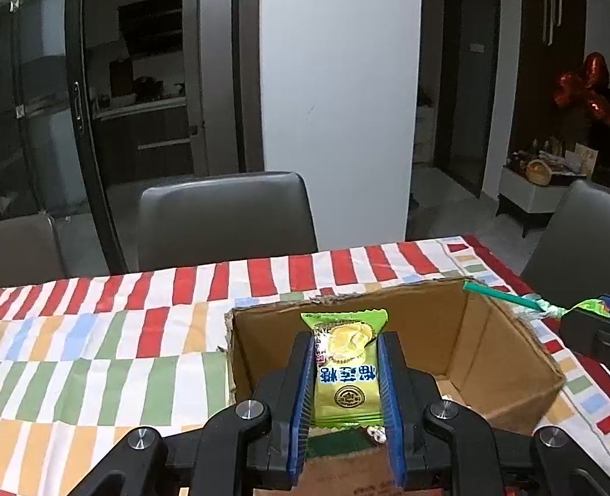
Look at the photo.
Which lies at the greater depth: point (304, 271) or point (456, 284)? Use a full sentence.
Between point (304, 271) and point (456, 284), the object deeper in the scene is point (304, 271).
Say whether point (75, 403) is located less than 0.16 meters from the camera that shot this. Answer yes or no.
no
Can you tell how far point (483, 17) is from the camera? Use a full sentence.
Point (483, 17) appears at a camera distance of 2.34 meters.
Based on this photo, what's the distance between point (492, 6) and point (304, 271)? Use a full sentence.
Measured in 3D, the distance from point (492, 6) to point (304, 271) is 2.96 meters.
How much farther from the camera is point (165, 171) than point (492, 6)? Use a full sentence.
Relative to point (492, 6), point (165, 171) is further back by 1.08 meters.
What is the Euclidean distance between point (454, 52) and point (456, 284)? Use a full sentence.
Measured in 3D, the distance from point (454, 52) to point (456, 284) is 3.48 meters.
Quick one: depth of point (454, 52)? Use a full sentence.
The estimated depth of point (454, 52) from the camera is 2.91 meters.
